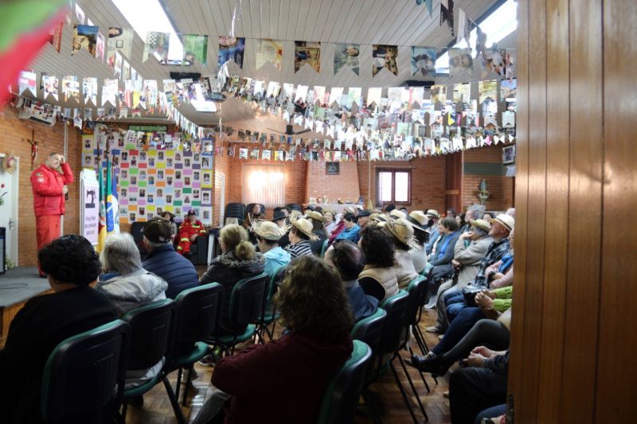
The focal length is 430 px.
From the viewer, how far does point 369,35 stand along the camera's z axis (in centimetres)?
480

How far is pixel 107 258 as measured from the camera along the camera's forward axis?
246 centimetres

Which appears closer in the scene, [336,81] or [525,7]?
[525,7]

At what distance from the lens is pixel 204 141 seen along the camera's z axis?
10.6 meters

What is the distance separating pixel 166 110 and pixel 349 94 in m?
3.85

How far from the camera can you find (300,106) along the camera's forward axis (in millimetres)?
6898

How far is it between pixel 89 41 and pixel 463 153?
32.7 ft

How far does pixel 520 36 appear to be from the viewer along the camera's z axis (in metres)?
1.21

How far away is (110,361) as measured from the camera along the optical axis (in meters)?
1.76

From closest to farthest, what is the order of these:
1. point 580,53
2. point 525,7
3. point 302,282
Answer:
point 580,53, point 525,7, point 302,282

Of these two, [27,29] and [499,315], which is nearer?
[27,29]

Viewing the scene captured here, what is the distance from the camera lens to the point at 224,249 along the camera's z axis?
3477mm

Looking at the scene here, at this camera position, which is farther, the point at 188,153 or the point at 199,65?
the point at 188,153

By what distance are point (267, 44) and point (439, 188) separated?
476 inches

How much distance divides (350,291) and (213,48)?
156 inches

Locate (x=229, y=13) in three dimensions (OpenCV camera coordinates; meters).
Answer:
(-0.88, -1.97, 4.28)

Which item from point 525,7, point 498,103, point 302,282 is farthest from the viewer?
point 498,103

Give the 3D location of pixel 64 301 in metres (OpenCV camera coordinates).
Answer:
(-1.04, 0.37, 1.76)

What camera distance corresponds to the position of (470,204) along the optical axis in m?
11.7

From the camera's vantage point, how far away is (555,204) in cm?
96

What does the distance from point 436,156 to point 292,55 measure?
1058 centimetres

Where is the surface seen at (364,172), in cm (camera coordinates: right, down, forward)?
(158, -137, 1483)

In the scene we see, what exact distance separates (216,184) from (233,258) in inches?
318
